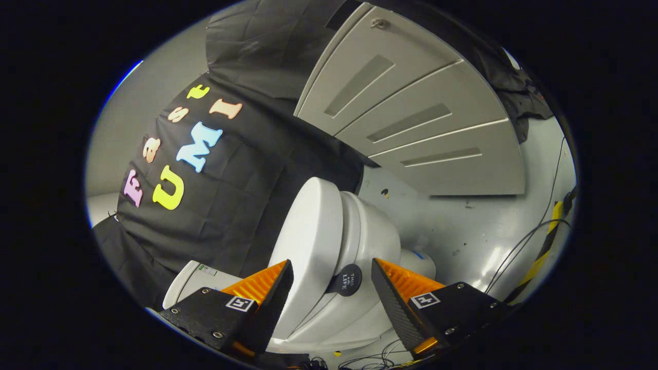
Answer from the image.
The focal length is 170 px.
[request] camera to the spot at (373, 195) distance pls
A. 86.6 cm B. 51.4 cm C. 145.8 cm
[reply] A
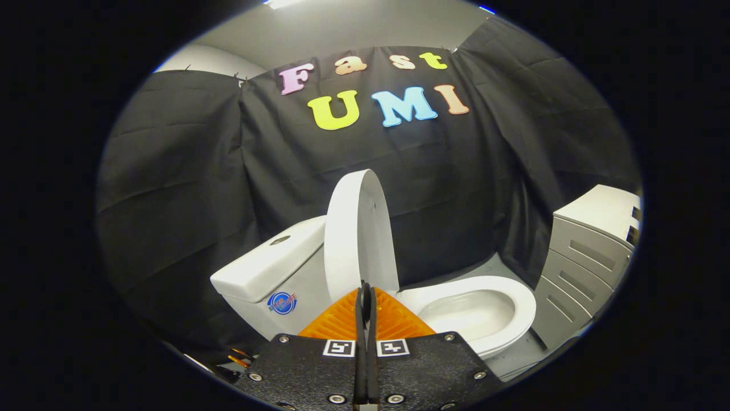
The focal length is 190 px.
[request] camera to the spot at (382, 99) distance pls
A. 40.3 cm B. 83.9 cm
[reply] B
